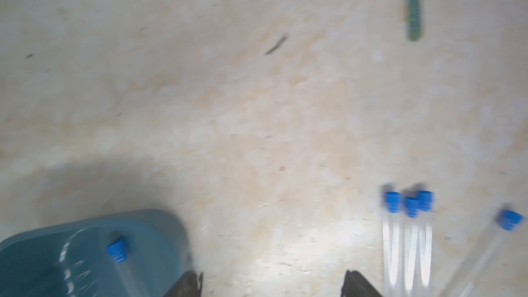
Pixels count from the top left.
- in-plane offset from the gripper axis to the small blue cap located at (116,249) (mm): 154 to the left, then 95 down
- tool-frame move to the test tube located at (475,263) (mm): 257 to the right, then 141 down, then 116 forward
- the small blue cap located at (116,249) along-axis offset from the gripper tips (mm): 97
